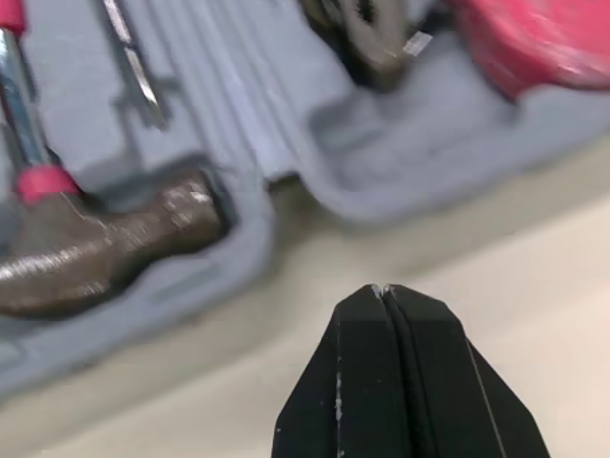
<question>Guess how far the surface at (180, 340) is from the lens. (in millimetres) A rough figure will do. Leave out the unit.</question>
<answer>123</answer>
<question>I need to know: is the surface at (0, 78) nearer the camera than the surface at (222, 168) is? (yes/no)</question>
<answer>No</answer>
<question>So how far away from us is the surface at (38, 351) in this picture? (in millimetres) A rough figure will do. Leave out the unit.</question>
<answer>104</answer>
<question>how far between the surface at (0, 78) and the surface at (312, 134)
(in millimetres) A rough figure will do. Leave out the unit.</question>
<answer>79</answer>
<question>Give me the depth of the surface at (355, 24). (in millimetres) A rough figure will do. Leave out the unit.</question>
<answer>122</answer>
